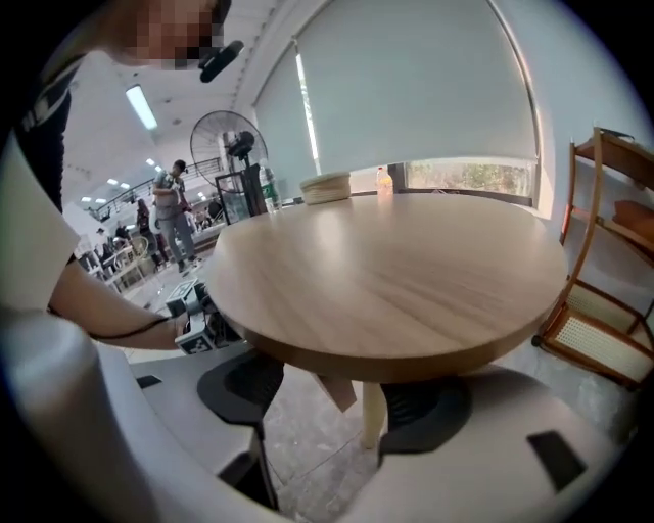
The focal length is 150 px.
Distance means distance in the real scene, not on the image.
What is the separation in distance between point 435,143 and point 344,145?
2.764 ft

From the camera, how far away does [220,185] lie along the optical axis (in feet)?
6.592

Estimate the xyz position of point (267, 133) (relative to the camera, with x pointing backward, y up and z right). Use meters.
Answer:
(-2.412, 2.473, -1.174)

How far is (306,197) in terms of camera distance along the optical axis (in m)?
0.646

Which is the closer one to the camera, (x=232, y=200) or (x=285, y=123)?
(x=285, y=123)

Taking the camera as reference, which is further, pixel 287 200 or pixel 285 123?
pixel 287 200

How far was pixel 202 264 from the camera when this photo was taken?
2.083 metres

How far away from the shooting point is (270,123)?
7.164ft

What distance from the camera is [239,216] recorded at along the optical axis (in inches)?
95.57

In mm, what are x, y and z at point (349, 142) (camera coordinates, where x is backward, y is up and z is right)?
(-1221, 1083, 211)

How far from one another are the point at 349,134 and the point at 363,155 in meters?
0.262

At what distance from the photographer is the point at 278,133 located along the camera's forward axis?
210.4cm

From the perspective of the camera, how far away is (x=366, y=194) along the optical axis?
55.23 inches

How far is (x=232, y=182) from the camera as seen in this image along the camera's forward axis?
6.915 ft

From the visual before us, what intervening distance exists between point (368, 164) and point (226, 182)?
2.175 metres

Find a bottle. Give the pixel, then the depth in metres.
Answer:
(384, 180), 0.989 metres

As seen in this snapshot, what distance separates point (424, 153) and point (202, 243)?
4.568 meters

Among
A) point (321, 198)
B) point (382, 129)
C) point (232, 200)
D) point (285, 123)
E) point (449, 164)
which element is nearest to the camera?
point (321, 198)
